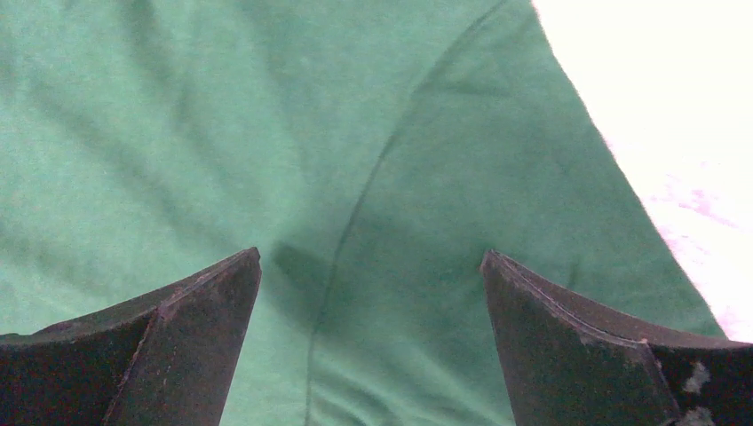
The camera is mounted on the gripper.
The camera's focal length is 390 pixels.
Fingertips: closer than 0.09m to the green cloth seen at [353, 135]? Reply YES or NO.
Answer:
YES
